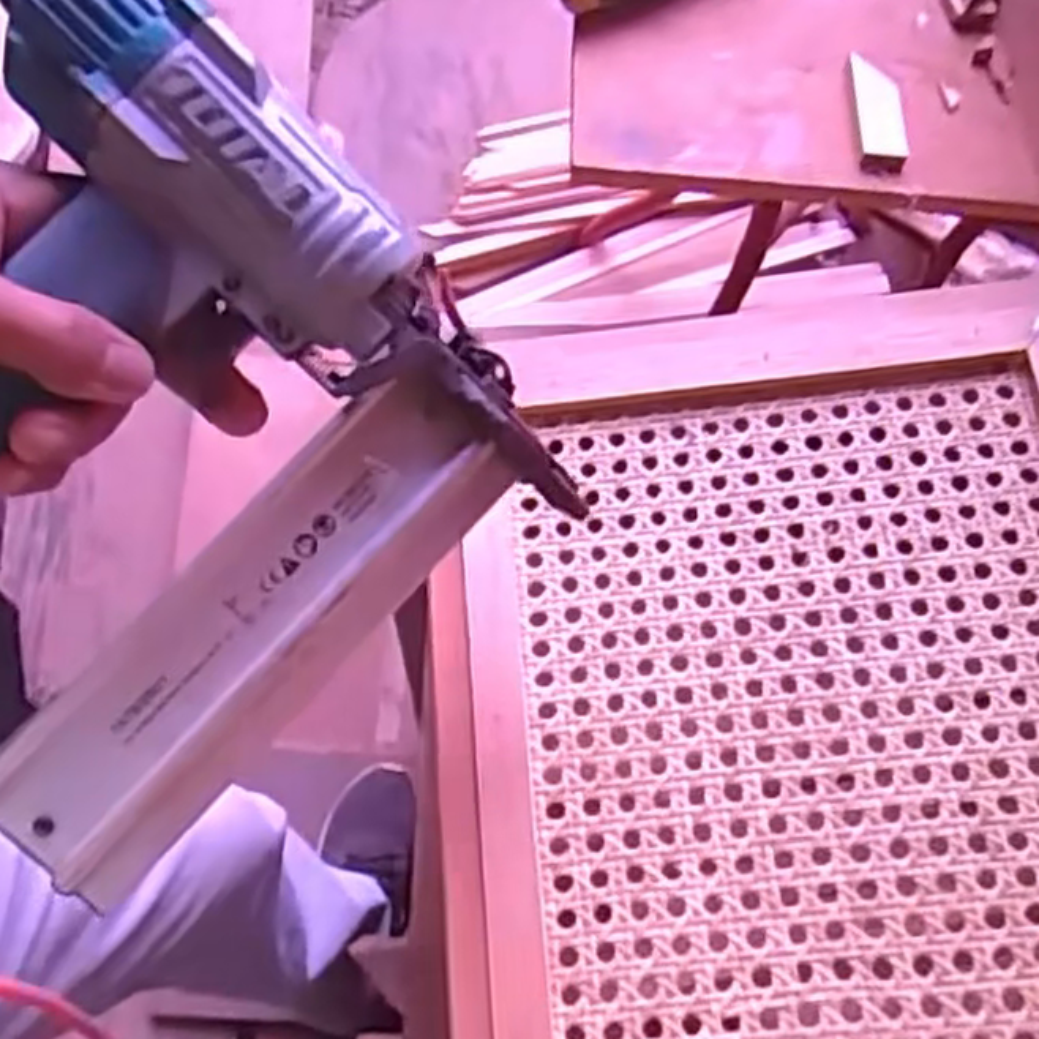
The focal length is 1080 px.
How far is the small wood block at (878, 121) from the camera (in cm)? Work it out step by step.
Edges: (861, 55), (877, 173)
Real span ≈ 5.7 cm
Span in the image = √((877 - 861)² + (173 - 55)²) = 119 px
Depth = focal length · real span / span in the image = 1080 · 5.7 / 119 = 51.7 cm
